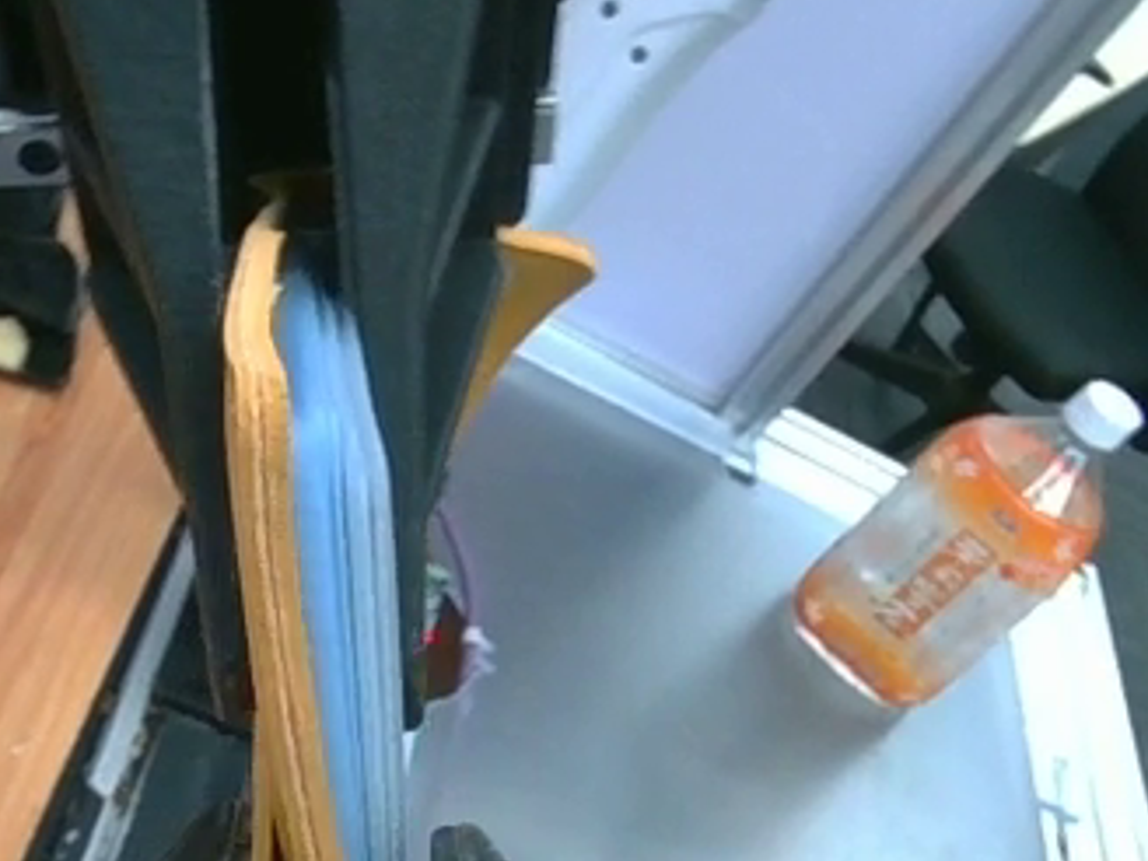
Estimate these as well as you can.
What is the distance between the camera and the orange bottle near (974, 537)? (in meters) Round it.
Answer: Depth: 0.75 meters.
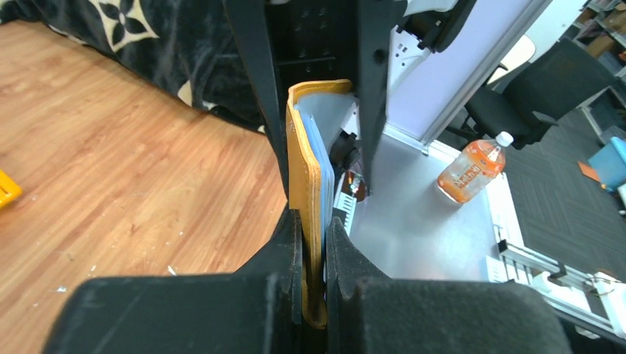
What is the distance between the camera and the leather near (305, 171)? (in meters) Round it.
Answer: Depth: 0.11 meters.
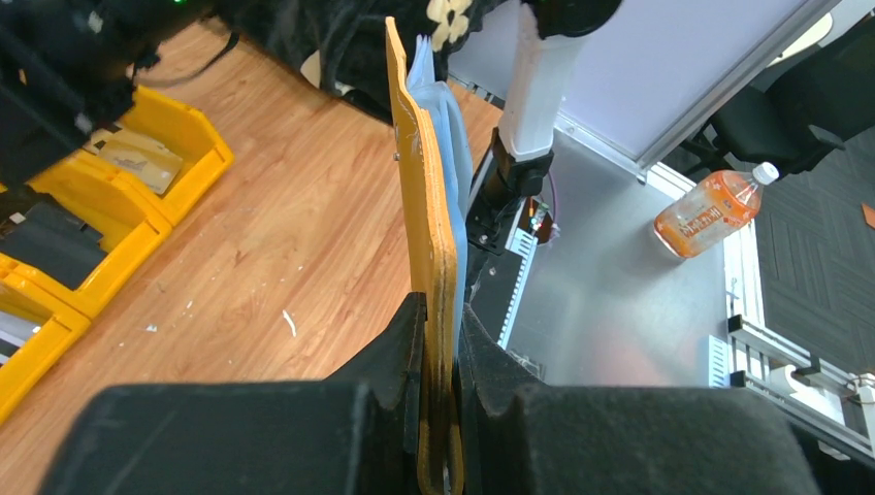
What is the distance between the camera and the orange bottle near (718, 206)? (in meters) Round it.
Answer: Depth: 0.70 meters.
